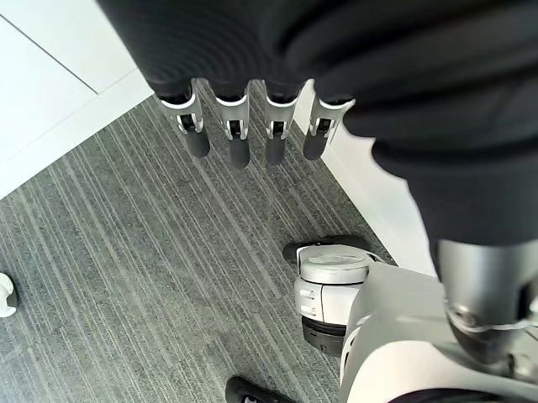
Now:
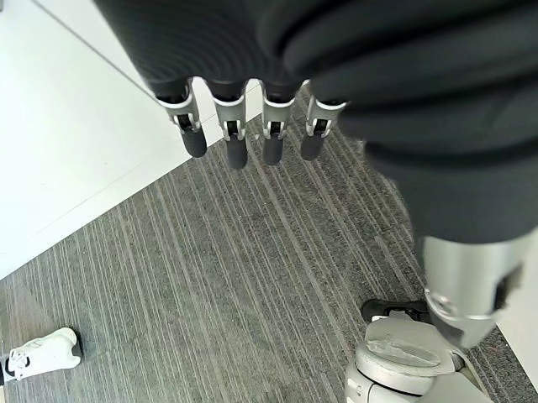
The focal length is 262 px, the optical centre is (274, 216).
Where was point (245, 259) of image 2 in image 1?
[174, 225]
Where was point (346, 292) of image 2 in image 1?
[270, 240]
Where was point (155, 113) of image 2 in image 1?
[54, 77]
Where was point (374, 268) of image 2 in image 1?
[290, 215]
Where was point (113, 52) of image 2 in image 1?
out of view
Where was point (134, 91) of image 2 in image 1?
[27, 51]
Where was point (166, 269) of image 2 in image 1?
[88, 248]
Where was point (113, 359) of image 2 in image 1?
[37, 355]
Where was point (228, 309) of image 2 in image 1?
[161, 276]
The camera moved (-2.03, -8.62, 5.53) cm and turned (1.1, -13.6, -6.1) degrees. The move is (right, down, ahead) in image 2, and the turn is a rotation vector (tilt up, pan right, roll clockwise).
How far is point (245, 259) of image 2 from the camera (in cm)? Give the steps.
Same point in image 1: (174, 225)
Lens distortion: small
With the camera's turn undone = (174, 225) rotated by (-1.1, 13.6, 6.1) degrees = (240, 223)
Parallax in y = 223 - 259 = -36 px
Pixels from centre = 223 - 216 = 7 px
Depth = (focal length · move down - pixels from centre · move ahead) / parallax = (262 · (-8.62) - 7 · 5.53) / (-36) = (-2258.44 - 38.71) / (-36) = -2297.15 / (-36) = 63.8 cm
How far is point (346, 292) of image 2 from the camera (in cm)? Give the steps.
Same point in image 1: (270, 240)
Lens distortion: small
With the camera's turn undone = (270, 240) rotated by (-1.1, 13.6, 6.1) degrees = (330, 249)
Parallax in y = 249 - 292 = -43 px
Pixels from centre = 249 - 216 = 33 px
Depth = (focal length · move down - pixels from centre · move ahead) / parallax = (262 · (-8.62) - 33 · 5.53) / (-43) = (-2258.44 - 182.49) / (-43) = -2440.93 / (-43) = 56.8 cm
